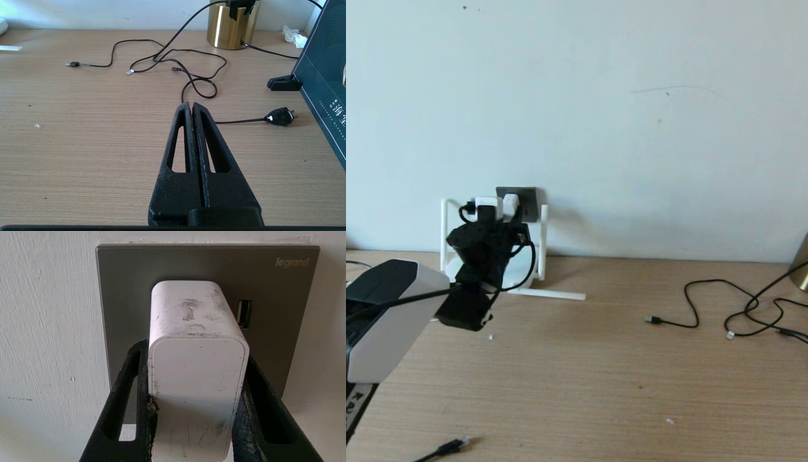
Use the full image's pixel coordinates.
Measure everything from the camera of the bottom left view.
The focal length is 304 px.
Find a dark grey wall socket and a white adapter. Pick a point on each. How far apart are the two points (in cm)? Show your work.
Dark grey wall socket: at (207, 266), depth ~ 11.8 cm
White adapter: at (197, 378), depth ~ 9.6 cm
Gap across the image ~ 4.3 cm
Depth gap = 11.8 - 9.6 = 2.2 cm
Total distance = sqrt(gap across the image**2 + depth gap**2) = sqrt(4.3**2 + 2.2**2) = 4.8 cm
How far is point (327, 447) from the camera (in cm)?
18.2
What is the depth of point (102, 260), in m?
0.116
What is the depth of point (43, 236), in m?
0.120
